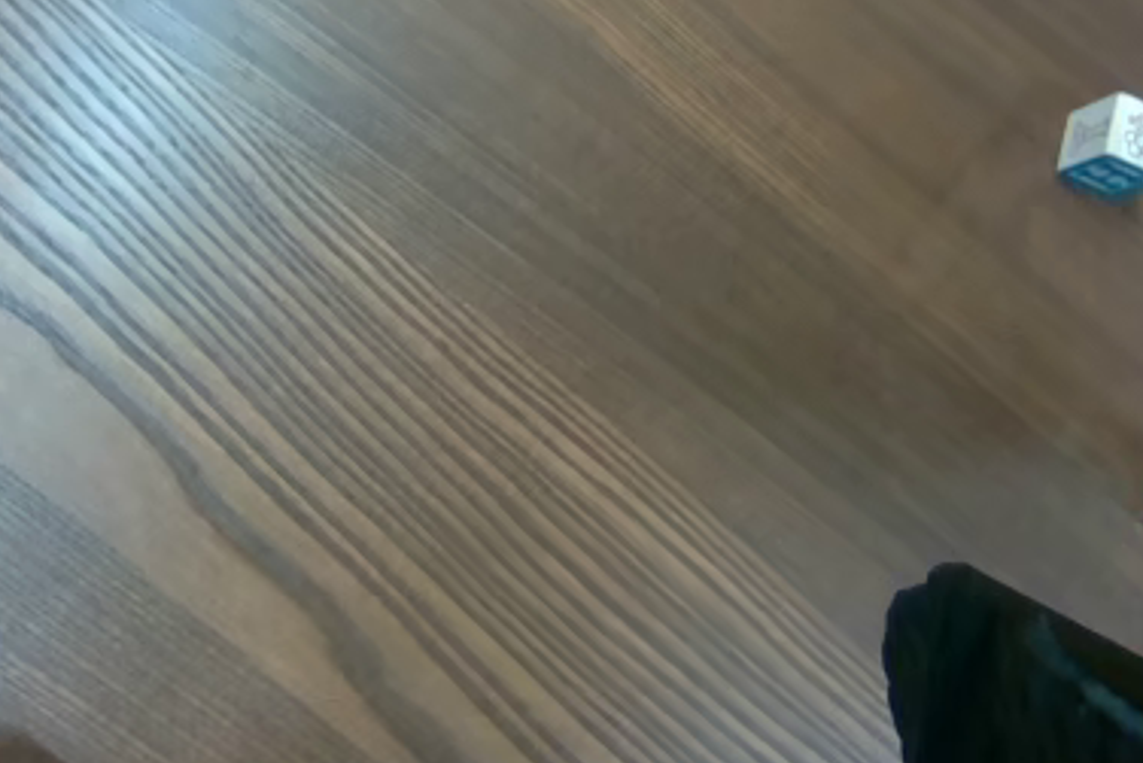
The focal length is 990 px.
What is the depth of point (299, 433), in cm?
36.9
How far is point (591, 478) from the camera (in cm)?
38.4
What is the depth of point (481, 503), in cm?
37.5
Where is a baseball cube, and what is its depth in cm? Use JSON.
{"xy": [1120, 135], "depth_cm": 41.6}
